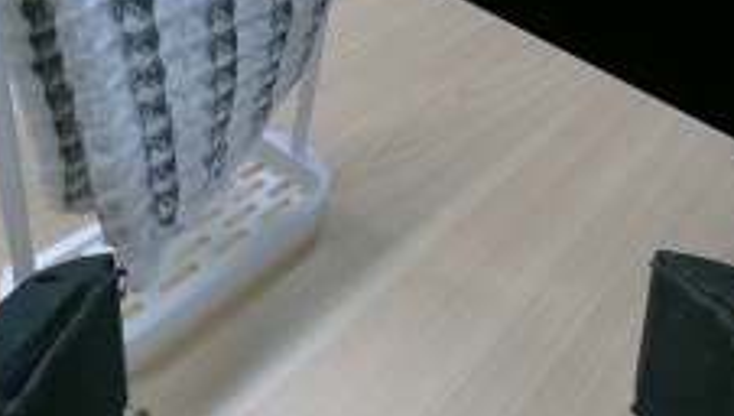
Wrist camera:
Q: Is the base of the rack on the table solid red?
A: No, the base of the rack is white and has slots in it.
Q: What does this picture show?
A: A white and dark grey textured cloth hangs on a white rack with a slotted base, standing on a light wood-grain table between your two dark gripper fingers.
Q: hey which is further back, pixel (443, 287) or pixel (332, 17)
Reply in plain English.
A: Pixel (332, 17), by depth.
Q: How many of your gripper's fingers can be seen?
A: Two fingers.
